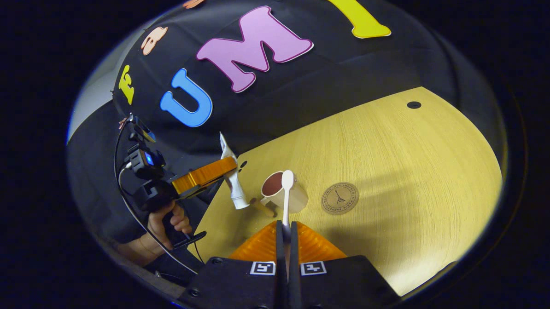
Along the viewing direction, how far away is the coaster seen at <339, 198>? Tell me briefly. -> Roughly 29 centimeters.
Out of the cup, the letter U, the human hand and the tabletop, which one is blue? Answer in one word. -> U
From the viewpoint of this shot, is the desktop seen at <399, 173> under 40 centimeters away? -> yes
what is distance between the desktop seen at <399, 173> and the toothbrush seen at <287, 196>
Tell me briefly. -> Straight line: 26 centimeters.
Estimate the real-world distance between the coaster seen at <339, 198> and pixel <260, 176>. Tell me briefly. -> Straight line: 36 centimeters.
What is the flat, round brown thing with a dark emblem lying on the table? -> It looks like a coaster.
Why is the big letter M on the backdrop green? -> The big letter M isn't green; it's a pinkish purple.
